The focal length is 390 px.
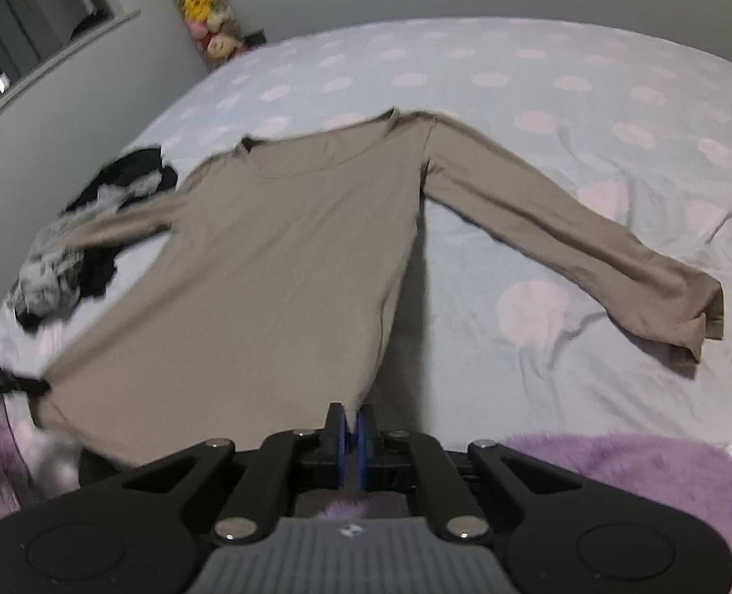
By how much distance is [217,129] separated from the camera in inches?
28.79

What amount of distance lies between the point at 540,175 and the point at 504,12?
1556 mm

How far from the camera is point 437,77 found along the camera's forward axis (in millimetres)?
635

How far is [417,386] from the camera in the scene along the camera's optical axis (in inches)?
11.95

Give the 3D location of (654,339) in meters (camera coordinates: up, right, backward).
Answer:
(-0.031, 0.237, -0.257)

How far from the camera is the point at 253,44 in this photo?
6.245 feet

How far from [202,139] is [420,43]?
541 millimetres

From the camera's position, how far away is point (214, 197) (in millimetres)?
540

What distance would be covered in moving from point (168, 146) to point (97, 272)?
0.400 metres

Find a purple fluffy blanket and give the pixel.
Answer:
(622,465)

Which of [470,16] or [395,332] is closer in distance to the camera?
[395,332]

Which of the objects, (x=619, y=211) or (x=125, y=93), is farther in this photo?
(x=125, y=93)

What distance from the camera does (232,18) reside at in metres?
1.706

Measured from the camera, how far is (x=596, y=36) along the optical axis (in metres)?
0.688

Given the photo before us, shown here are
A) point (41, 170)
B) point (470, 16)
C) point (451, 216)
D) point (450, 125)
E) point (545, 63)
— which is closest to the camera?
point (451, 216)

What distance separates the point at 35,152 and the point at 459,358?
5.796 feet

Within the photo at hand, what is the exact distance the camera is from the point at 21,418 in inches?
15.53

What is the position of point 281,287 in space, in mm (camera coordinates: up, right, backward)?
(10, -87, -398)
